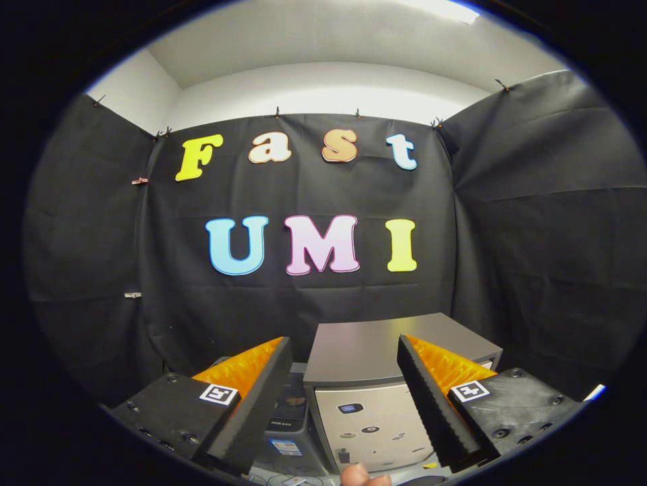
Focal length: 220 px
Looking through the camera, the spot at (397, 308) is about 1057 mm away.
Given the spot at (431, 378) and the spot at (326, 253), the farther one from the lens is the spot at (326, 253).
The spot at (475, 260) sits 1008 mm from the camera.
In camera coordinates, the spot at (187, 255) has a depth of 993 mm.
The picture puts the spot at (420, 234) at a depth of 1116 mm.
The camera sees the spot at (236, 382) at a depth of 82 mm.
The distance from the spot at (236, 382) to the spot at (475, 260) is 1277 mm.
